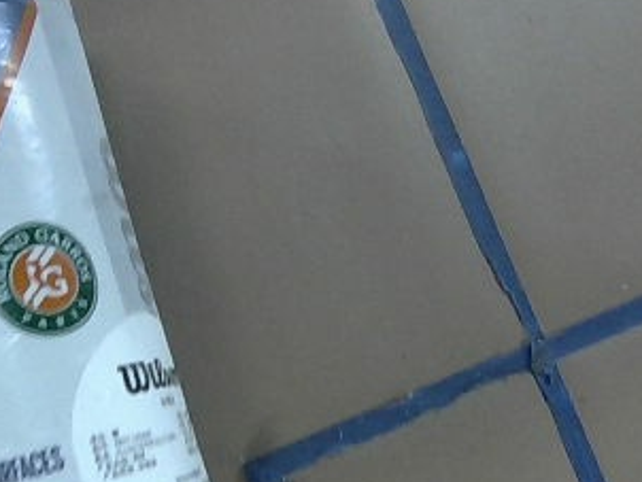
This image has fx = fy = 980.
I want to know how far the point at x=179, y=64 is from the camera. Answer in a sentence.
Its depth is about 34.6 centimetres.

Find the distance between the point at x=490, y=139 and the camera. Tell me briefly.
About 37.7 centimetres from the camera.

Please tell me the depth of the point at x=100, y=268 as seen from the camera. Tell me briefly.
About 25.7 centimetres.

Give me the depth of the point at x=262, y=54. Tell me briefly.
35.6 centimetres, roughly.

Report the point-to-point distance between the point at x=100, y=268 and the point at x=613, y=204. Tell me briefly.
~21.5 centimetres

hey which is further back, the point at x=613, y=204 or the point at x=90, y=334
Answer in a sentence.
The point at x=613, y=204 is further away.

Report the depth value at the point at x=141, y=342. Tell me briefly.
Close to 26.2 centimetres.

